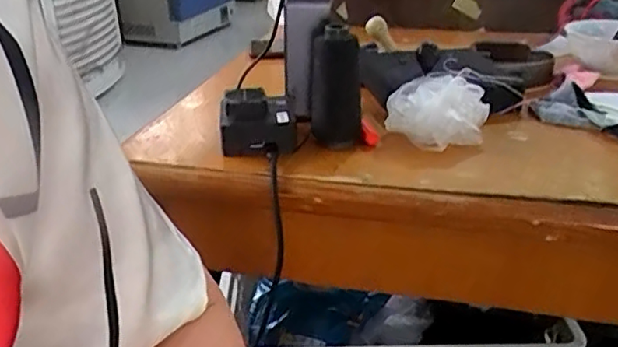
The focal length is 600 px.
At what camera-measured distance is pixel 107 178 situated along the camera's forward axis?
0.271 metres

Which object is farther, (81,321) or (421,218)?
(421,218)

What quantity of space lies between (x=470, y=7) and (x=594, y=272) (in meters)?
0.768

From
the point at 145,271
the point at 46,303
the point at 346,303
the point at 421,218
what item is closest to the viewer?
the point at 46,303

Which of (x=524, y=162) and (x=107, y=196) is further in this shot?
(x=524, y=162)

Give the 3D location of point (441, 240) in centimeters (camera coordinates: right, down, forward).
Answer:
(11.0, 5.6, 49.8)

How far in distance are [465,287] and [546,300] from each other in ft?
0.219

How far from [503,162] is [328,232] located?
169mm

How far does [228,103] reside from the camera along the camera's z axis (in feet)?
1.904

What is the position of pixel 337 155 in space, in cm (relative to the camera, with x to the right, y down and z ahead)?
(2.7, -1.7, 56.4)

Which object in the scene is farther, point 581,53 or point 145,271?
point 581,53

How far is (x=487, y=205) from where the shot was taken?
48.1 cm

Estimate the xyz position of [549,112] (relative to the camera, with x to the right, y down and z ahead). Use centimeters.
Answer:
(25.3, -6.4, 63.4)

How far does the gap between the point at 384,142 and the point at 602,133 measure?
0.227 m

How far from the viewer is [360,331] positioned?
84.4 cm

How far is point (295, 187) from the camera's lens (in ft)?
1.692

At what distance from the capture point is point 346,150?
0.574 m

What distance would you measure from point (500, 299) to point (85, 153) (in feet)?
1.286

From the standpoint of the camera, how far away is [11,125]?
0.209 meters

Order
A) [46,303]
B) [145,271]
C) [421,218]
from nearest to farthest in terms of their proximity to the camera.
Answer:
[46,303] < [145,271] < [421,218]

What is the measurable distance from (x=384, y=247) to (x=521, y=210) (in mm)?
118

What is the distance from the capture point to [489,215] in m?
0.481

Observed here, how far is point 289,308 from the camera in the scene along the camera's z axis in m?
0.826
